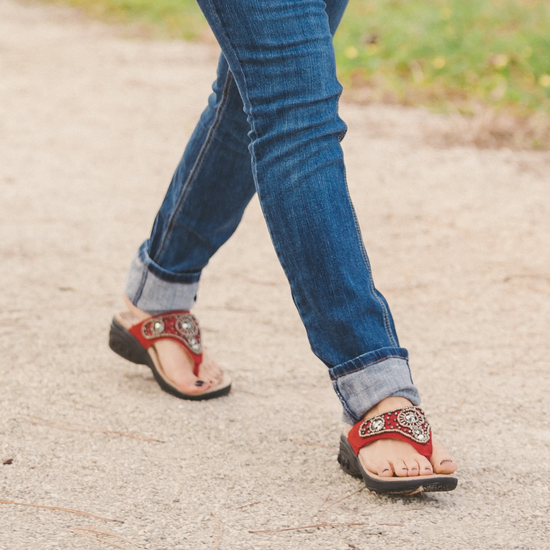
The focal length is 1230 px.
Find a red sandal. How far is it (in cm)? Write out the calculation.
Location: (154, 332)
Opposite edges: (113, 317), (230, 386)
Apparent span = sqrt((230 - 113)^2 + (386 - 317)^2) = 136 px
True span: about 22.1 cm
Depth = focal length * true span / apparent span = 1230 * 22.1 / 136 = 199.9 cm
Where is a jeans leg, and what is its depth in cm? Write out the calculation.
Location: (198, 205)
Opposite edges: (154, 313), (226, 62)
Apparent span = sqrt((226 - 154)^2 + (313 - 62)^2) = 261 px
True span: about 41.0 cm
Depth = focal length * true span / apparent span = 1230 * 41.0 / 261 = 193.2 cm
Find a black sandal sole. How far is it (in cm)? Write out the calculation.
Location: (144, 357)
Opposite edges: (109, 333), (213, 398)
Apparent span = sqrt((213 - 109)^2 + (398 - 333)^2) = 123 px
True span: about 20.2 cm
Depth = focal length * true span / apparent span = 1230 * 20.2 / 123 = 202.0 cm
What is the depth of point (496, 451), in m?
1.834
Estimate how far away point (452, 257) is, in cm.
269.1
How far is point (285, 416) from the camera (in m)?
1.952
